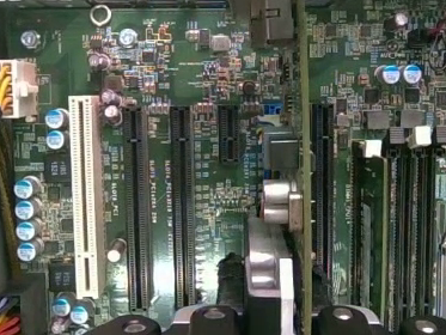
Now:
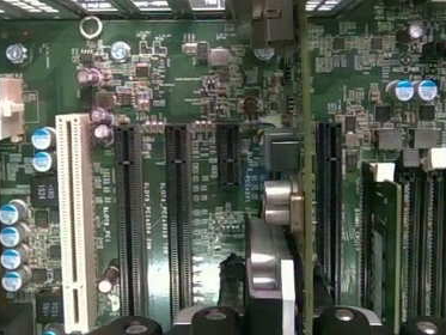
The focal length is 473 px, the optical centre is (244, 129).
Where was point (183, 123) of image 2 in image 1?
[186, 105]
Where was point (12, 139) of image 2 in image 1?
[27, 119]
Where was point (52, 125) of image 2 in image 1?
[64, 105]
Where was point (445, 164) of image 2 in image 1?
[428, 141]
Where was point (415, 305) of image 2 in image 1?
[402, 275]
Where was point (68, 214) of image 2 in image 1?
[80, 188]
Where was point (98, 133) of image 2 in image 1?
[108, 113]
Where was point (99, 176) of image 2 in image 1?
[108, 154]
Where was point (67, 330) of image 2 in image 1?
[79, 296]
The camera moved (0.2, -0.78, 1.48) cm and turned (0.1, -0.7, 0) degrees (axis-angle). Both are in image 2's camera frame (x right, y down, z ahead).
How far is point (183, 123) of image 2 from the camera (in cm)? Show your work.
In image 1: (186, 105)
Lens distortion: small
Without the rotation = (186, 105) rotated by (-0.1, 0.7, 0) degrees = (192, 106)
Parallax in y = 106 - 123 = -17 px
Pixels from centre = 106 - 129 = -23 px
Depth = (focal length × move down - pixels from centre × move ahead) / parallax = (473 × (-0.78) - (-23) × 1.48) / (-17) = (-368.94 - (-34.04)) / (-17) = -334.9 / (-17) = 19.7 cm
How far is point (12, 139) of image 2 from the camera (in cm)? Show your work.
In image 1: (27, 119)
Lens distortion: small
Without the rotation = (27, 119) rotated by (-0.1, 0.7, 0) degrees = (34, 120)
Parallax in x = 34 - 12 = 22 px
Pixels from centre = 34 - 244 = -210 px
Depth = (focal length × move right - pixels from centre × move ahead) / parallax = (473 × 0.2 - (-210) × 1.48) / 22 = (94.6 - (-310.8)) / 22 = 405.4 / 22 = 18.4 cm
